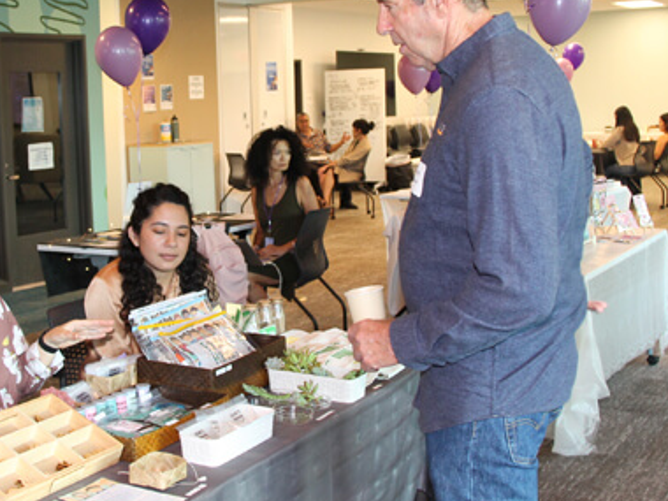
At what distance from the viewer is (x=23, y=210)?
335 inches

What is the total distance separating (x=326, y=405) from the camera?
240 centimetres

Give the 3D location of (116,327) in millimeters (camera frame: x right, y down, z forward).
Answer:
(-712, 255, 3182)

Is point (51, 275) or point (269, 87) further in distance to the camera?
point (269, 87)

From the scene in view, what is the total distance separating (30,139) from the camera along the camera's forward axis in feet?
27.9

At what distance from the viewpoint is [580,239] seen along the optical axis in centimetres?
179

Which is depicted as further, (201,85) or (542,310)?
(201,85)

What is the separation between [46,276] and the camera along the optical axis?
572cm

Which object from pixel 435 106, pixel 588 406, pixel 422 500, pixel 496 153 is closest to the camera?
pixel 496 153

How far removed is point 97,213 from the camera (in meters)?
9.14

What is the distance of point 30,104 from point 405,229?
7317 millimetres

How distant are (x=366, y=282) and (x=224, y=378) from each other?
5.90 meters

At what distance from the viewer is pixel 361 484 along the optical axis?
2.50 metres

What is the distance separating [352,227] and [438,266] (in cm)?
997

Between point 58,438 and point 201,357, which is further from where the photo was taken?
point 201,357

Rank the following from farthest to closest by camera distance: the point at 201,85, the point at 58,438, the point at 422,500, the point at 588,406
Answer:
1. the point at 201,85
2. the point at 588,406
3. the point at 422,500
4. the point at 58,438

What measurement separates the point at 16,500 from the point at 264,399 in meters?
0.74

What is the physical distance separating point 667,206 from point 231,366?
11802 millimetres

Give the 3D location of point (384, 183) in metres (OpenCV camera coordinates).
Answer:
(0.78, -1.06, 15.70)

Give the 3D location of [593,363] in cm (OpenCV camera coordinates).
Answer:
(107, 47, 425)

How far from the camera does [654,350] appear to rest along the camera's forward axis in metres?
5.80

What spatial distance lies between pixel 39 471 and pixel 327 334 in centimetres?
116

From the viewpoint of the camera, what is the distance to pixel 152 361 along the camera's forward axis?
2360 mm
